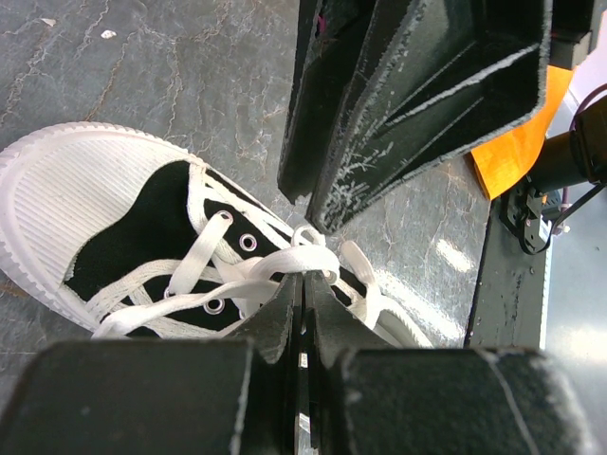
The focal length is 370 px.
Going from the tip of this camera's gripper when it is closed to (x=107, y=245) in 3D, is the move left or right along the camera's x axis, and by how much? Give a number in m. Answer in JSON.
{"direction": "left", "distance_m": 0.078}

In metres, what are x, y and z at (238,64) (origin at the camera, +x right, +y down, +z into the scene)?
(-0.048, -0.112, 0.253)

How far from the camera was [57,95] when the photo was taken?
18.3 cm

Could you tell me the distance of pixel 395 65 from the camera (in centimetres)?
9.3

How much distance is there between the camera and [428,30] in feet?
0.30

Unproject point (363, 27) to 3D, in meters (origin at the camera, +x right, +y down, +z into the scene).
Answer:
(0.018, -0.065, 0.119)

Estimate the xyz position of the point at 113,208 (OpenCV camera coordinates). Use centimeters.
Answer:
(-8.1, -0.9, 15.2)

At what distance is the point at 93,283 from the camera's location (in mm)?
140

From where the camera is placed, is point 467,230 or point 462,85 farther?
point 467,230

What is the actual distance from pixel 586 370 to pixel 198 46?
21.71 inches

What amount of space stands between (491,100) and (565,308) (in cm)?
45.2

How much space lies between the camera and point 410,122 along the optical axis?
0.361 feet

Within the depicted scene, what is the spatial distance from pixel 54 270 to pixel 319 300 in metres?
0.10

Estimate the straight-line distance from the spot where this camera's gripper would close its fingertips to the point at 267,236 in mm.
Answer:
40

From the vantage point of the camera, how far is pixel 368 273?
0.19 meters

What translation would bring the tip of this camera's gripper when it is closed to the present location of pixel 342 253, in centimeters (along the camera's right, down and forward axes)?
(1.9, -0.6, 4.3)

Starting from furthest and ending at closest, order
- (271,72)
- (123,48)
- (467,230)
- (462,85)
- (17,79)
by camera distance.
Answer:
(467,230), (271,72), (123,48), (17,79), (462,85)

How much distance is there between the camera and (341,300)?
0.17m

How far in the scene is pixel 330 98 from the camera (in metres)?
0.13

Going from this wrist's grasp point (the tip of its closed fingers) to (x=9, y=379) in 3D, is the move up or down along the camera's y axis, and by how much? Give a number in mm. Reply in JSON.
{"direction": "down", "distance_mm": 43}

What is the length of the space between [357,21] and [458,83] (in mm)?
39

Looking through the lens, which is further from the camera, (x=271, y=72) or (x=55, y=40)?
(x=271, y=72)

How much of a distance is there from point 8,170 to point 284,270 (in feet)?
0.35

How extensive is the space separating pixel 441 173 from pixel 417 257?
0.10 m

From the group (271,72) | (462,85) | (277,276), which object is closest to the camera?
(462,85)

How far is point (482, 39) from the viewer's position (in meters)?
0.11

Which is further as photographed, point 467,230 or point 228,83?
point 467,230
